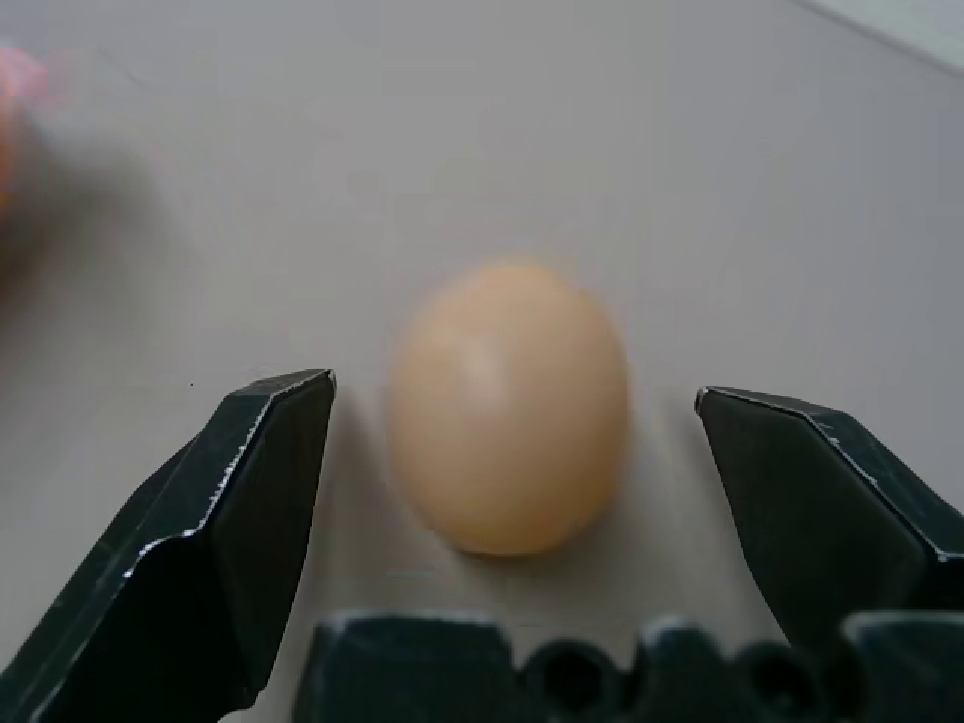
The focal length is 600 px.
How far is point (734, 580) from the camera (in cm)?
10.0
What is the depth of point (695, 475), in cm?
10.5
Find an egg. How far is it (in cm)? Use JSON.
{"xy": [506, 402], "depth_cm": 8.3}
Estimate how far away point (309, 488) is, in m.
0.08
